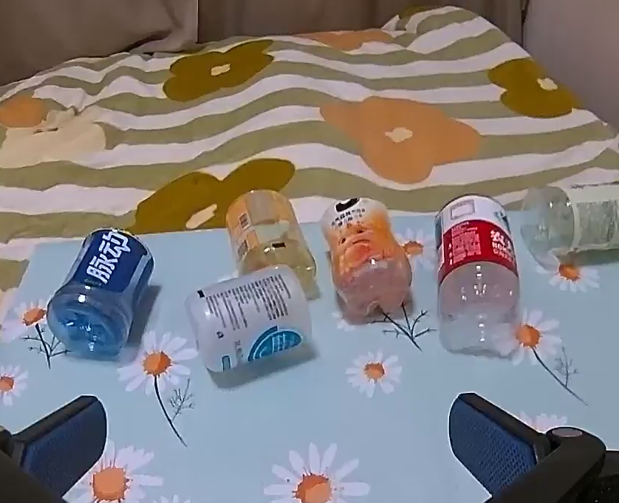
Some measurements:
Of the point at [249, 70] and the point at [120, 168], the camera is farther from the point at [249, 70].
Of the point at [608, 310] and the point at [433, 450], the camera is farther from the point at [608, 310].
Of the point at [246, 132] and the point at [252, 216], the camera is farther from the point at [246, 132].
